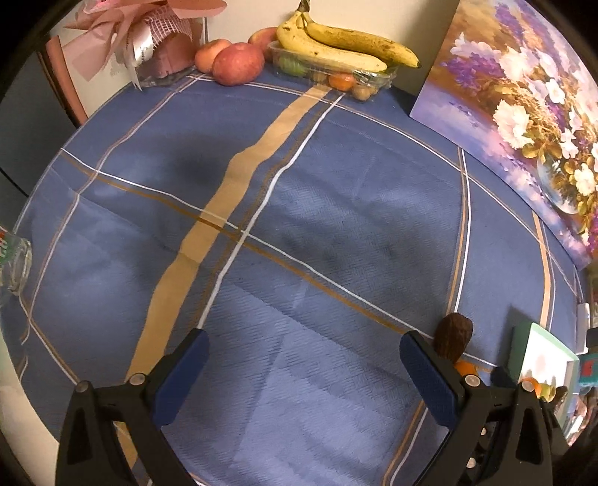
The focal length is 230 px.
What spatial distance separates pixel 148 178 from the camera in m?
0.183

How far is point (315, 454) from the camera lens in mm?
127

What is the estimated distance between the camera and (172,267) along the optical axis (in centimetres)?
15.9

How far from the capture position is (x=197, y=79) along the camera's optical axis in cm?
25.2

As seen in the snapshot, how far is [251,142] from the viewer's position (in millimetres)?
205

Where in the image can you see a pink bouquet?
(148, 41)

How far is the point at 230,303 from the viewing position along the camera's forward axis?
157 mm

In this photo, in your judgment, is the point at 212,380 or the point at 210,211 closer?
the point at 212,380

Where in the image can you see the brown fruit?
(453, 335)

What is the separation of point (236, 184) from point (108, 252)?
0.455ft

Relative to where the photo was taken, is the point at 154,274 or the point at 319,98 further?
the point at 319,98

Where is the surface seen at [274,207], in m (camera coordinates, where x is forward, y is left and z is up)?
(0.184, 0.023, 0.045)

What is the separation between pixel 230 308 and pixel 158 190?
0.440 feet

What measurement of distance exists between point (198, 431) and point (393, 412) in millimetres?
150

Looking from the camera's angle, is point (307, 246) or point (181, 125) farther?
point (181, 125)

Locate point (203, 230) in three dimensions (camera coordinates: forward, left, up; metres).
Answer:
(0.171, 0.079, 0.025)

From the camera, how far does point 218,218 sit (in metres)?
0.176

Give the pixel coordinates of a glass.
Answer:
[15, 266]

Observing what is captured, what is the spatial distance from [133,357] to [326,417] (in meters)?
0.155

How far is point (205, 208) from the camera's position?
0.178 metres

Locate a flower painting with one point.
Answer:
[523,108]
